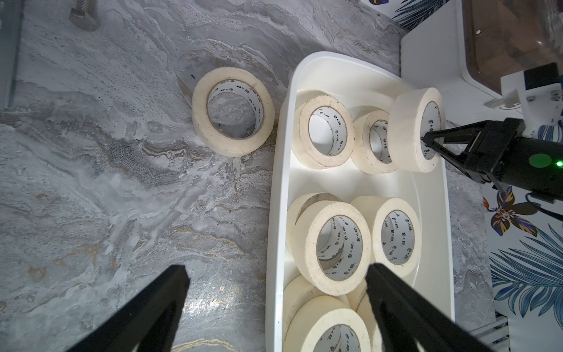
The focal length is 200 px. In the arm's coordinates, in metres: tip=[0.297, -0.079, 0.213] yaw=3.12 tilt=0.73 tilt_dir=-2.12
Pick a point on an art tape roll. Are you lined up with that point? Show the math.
Art tape roll: at (406, 131)
Spot straight below the gripper: (218, 225)
Offset right in the image ≈ 0.255 m
Offset up in the image ≈ 0.127 m
Image right, in the arm's axes = (cos(yaw), sin(yaw)) = (cos(3.12), sin(3.12)) = (-1.000, 0.022)
Image up, in the arm's axes = (-sin(yaw), cos(yaw)) = (-0.022, -1.000)
Move = offset right × image right + offset up × image up = 0.255 × (-1.000, 0.022) + 0.127 × (-0.022, -1.000) = (-0.258, -0.121) m
Target = tip + move = (0.297, -0.079) + (-0.258, -0.121) = (0.039, -0.200) m
Distance to move = √((-0.258)² + (-0.121)²) = 0.285 m
Lined up (within 0.02 m)? 0.285 ≥ 0.02, so no
